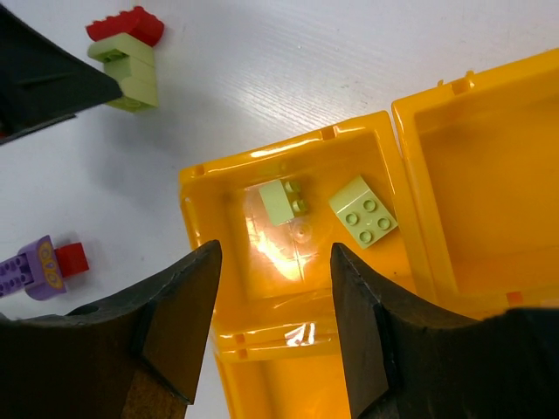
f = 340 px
Can you tell whether the yellow-green lego at (x=355, y=205) is broader than 2 cm? Answer yes or no. Yes.
How far does the yellow-green lego at (x=355, y=205) extend at its longest? Roughly is fine. It's about 5 cm long.
Work out how far the red lego at (x=136, y=22) is from the camera's viewpoint. Roughly is fine. Maybe 29 cm.
